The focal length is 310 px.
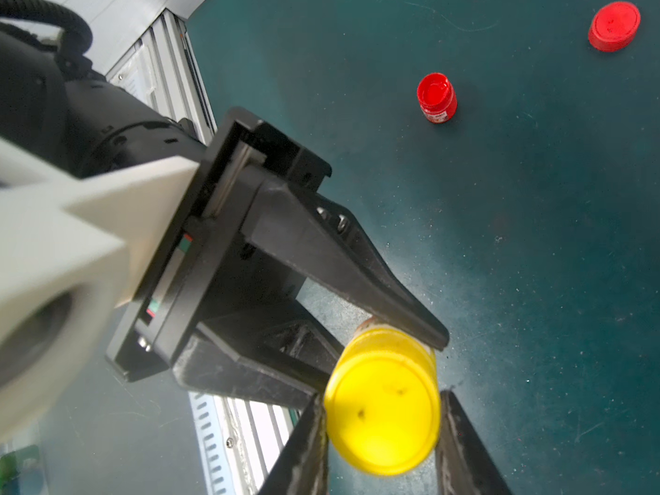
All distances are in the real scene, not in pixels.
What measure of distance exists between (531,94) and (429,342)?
0.878ft

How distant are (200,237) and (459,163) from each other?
0.821 feet

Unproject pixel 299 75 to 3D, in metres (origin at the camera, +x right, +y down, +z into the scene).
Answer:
(-0.037, -0.207, 0.404)

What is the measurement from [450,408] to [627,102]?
0.966 feet

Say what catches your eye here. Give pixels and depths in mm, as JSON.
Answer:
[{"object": "open red jar", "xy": [437, 97], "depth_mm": 276}, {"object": "yellow lid", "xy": [381, 419], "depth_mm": 85}]

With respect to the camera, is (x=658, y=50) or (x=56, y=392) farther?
(x=658, y=50)

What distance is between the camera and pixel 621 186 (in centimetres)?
21.9

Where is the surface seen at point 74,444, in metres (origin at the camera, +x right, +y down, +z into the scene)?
(-0.378, 0.275, 0.551)

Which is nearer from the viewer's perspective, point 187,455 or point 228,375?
point 228,375

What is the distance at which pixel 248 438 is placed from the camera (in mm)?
379

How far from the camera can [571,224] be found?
23.4cm

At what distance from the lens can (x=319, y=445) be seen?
0.084 metres

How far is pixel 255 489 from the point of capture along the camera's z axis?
0.366 metres

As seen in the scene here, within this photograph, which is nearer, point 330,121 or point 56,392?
point 56,392

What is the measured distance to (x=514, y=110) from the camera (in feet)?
0.872

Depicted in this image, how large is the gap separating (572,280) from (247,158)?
25.9 cm

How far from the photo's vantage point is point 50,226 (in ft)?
0.208

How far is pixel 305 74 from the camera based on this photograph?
0.398 metres
